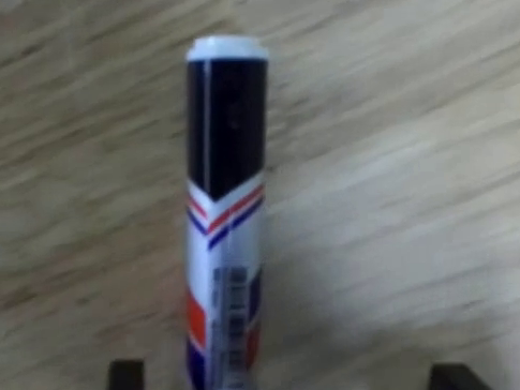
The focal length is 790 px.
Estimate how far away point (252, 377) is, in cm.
16.4
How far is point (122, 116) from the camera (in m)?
0.16
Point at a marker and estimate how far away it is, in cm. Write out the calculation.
Pixel: (226, 58)
Edge pixels: (189, 287), (260, 287)
Size in the image = 260 − 189 = 71 px
Actual size ≈ 1.4 cm
Distance = focal length × actual size / size in the image = 790 × 1.4 / 71 = 15.6 cm
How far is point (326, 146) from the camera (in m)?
0.16
